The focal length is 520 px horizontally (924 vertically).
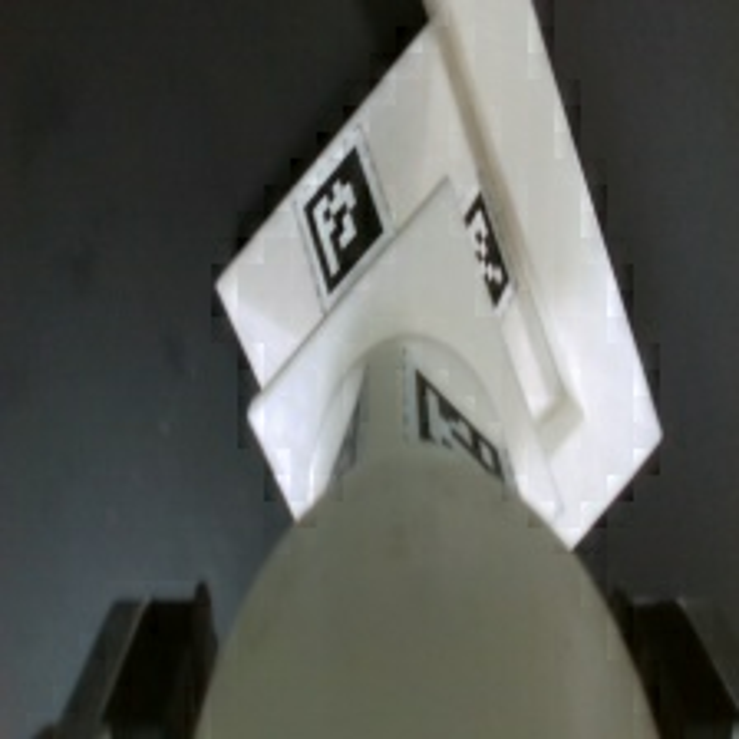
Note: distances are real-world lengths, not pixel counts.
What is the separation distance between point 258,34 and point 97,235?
6.7 centimetres

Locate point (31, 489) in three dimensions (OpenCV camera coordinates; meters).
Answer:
(-0.123, 0.025, 0.187)

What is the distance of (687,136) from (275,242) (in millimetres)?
148

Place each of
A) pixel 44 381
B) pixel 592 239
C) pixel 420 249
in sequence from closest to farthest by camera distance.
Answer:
pixel 420 249 → pixel 592 239 → pixel 44 381

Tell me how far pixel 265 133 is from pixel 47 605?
0.127 meters

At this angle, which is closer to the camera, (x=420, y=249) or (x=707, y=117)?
(x=420, y=249)

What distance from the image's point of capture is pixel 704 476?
0.207m

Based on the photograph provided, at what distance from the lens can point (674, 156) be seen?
0.621 ft

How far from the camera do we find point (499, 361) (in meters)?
0.125

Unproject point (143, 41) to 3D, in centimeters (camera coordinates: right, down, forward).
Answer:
(-7.5, -5.9, 17.0)

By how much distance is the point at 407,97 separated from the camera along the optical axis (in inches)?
6.49

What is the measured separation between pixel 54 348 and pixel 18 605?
0.058 m

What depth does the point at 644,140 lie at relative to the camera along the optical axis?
0.188 m

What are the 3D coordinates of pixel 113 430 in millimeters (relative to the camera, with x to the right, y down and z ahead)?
(-93, 13, 186)

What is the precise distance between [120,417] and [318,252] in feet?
0.268

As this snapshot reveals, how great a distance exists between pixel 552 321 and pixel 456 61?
0.053 meters

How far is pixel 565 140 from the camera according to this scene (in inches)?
6.06

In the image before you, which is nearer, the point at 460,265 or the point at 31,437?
the point at 460,265

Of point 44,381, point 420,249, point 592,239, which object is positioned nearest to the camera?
point 420,249

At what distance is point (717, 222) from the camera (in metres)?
0.194

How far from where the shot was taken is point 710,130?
18.9 cm

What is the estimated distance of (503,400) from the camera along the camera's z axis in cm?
12.6

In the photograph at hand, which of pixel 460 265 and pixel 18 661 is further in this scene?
pixel 18 661
